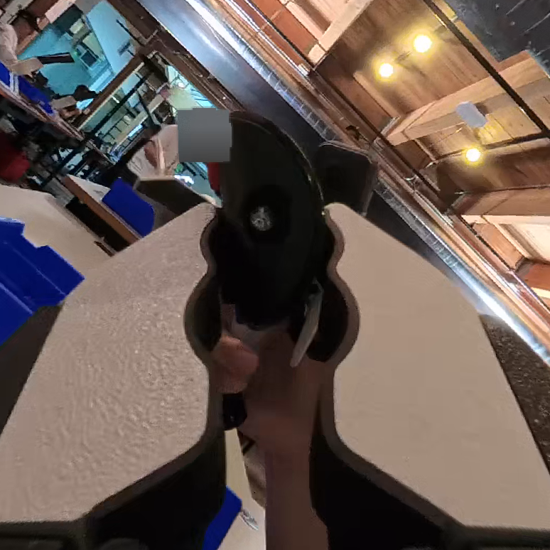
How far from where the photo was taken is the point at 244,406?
32.7cm

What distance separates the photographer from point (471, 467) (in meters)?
0.07

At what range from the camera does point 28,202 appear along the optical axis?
1.46m

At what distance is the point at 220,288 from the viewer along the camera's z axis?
4.76 inches

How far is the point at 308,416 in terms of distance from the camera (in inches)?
13.23

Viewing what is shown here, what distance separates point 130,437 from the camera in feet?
0.24

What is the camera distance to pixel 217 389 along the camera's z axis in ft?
0.26

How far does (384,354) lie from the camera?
0.09m
